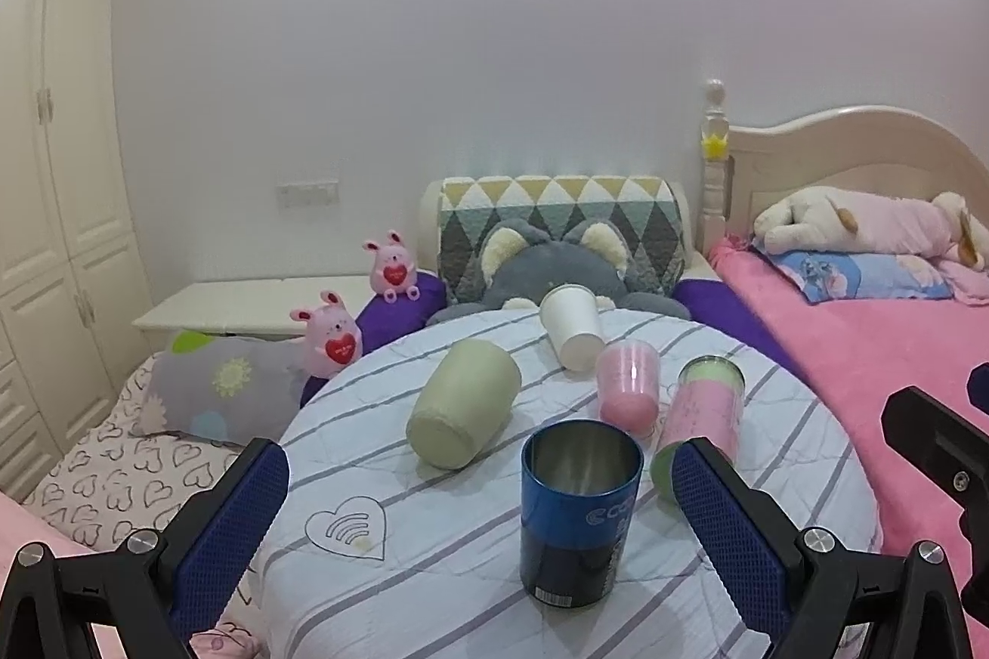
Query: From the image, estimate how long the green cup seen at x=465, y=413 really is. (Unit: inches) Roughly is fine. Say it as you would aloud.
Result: Five inches.
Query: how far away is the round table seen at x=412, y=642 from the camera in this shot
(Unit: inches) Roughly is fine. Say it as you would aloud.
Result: Nine inches.
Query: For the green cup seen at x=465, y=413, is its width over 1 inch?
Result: Yes.
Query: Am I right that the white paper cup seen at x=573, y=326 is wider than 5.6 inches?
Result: No.
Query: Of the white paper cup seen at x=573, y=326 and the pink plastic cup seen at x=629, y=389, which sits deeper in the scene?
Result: The white paper cup.
